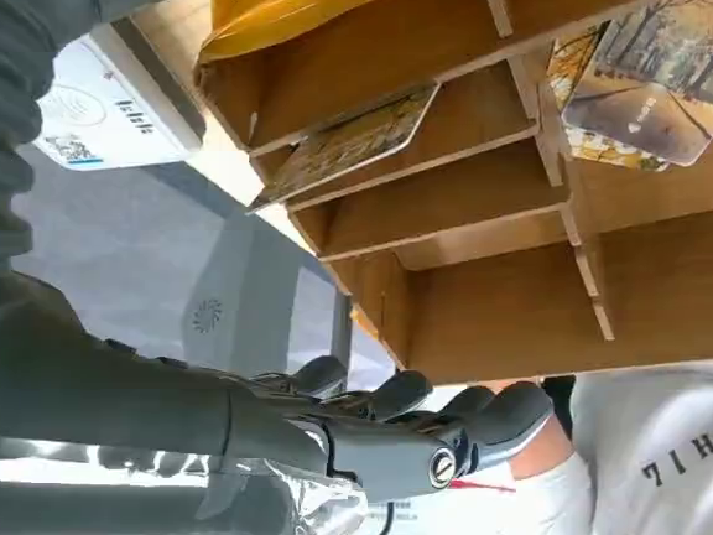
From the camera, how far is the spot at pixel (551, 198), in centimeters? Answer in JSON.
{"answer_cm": 16.5}
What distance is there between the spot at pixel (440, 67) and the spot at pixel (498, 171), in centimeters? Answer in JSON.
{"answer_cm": 4.6}
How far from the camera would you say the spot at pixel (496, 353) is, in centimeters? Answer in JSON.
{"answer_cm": 23.3}
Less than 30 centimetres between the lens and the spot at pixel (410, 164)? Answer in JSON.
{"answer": true}
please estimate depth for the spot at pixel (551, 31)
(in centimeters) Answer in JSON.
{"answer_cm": 13.4}
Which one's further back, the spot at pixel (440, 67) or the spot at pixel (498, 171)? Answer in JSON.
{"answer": "spot at pixel (498, 171)"}
